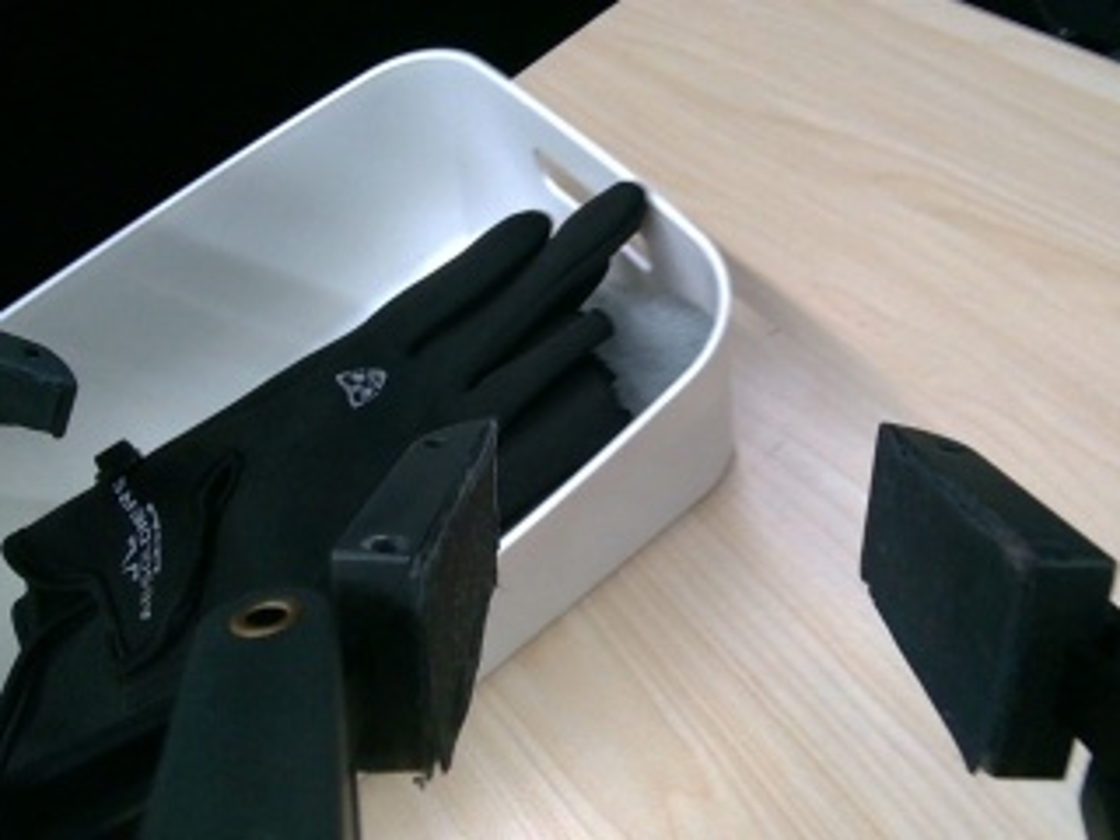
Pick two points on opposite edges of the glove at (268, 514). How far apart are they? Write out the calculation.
Actual span: about 18.8 cm
Edges: (0, 697), (585, 300)
Apparent span = sqrt((585 - 0)^2 + (697 - 300)^2) = 707 px
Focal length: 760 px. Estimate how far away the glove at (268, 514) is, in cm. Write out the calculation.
Distance = focal length * actual span / apparent span = 760 * 18.8 / 707 = 20.2 cm
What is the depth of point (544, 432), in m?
0.200
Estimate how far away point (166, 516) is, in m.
0.212
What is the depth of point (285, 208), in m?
0.311
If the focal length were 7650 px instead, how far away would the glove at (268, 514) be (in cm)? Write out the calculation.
Distance = focal length * actual span / apparent span = 7650 * 18.8 / 707 = 203.4 cm
